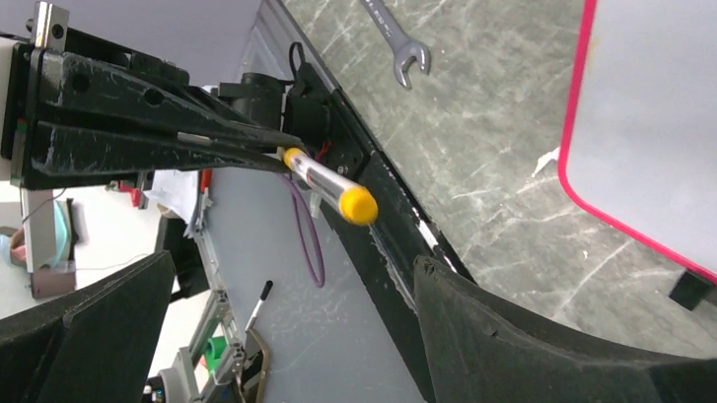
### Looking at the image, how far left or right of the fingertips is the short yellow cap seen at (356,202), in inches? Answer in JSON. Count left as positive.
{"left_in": -0.8}

